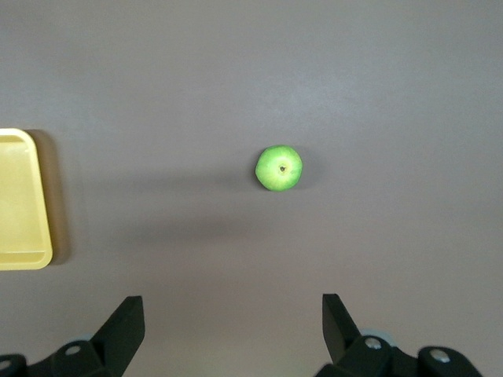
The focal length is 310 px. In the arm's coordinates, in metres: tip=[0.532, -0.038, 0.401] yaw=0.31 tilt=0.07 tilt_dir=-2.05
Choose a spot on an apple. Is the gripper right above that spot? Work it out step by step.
Apple: pixel (278, 169)
Going straight down, the gripper lands at: (256, 185)
Gap right in the image ~ 0.038 m
Gap up in the image ~ 0.035 m
Image right, in the arm's axes = (cos(yaw), sin(yaw)) = (cos(0.31), sin(0.31)) = (0.952, 0.305)
Image up, in the arm's axes = (-sin(yaw), cos(yaw)) = (-0.305, 0.952)
Move = gap right * image right + gap up * image up = 0.038 * (0.952, 0.305) + 0.035 * (-0.305, 0.952) = (0.026, 0.045) m
Goal = tip + move = (0.532, -0.038) + (0.026, 0.045) = (0.558, 0.007) m
Distance to move = sqrt(0.026**2 + 0.045**2) = 0.052 m
Lined up (within 0.02 m)? 0.052 >= 0.02, so no
